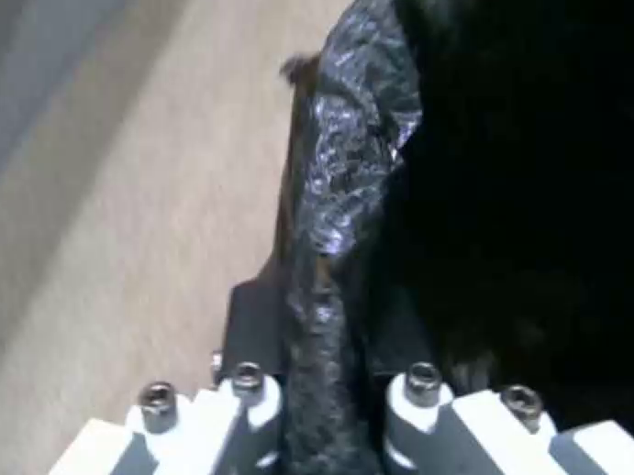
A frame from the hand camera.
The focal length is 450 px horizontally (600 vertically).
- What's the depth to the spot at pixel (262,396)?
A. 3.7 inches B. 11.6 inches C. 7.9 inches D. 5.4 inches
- A
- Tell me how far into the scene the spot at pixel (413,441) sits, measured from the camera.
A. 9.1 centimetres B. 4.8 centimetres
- A
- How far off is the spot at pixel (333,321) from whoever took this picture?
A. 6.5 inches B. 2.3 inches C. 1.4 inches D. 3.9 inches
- D
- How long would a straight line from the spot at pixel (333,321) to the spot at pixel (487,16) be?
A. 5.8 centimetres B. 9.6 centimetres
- B
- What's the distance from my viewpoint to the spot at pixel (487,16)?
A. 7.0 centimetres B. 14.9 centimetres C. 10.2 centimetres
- B
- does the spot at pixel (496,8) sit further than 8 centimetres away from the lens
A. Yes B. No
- A
